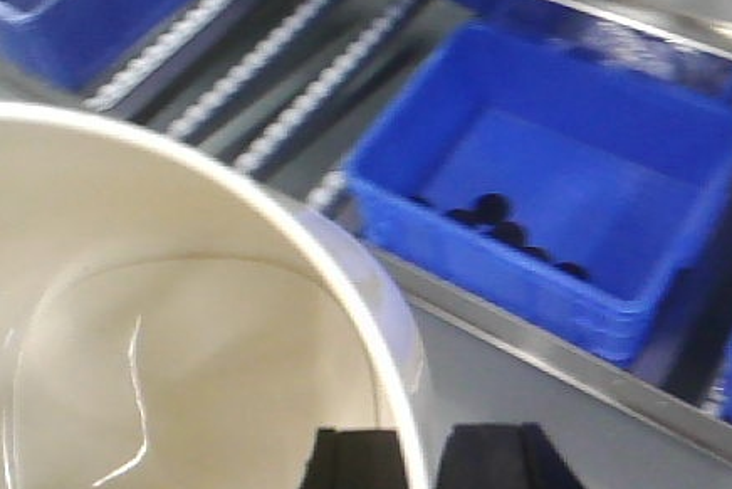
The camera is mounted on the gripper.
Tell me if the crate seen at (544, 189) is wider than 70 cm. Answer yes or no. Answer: No
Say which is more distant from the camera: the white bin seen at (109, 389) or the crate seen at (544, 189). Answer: crate
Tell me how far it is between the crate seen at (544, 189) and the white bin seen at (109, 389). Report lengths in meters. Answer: 1.017
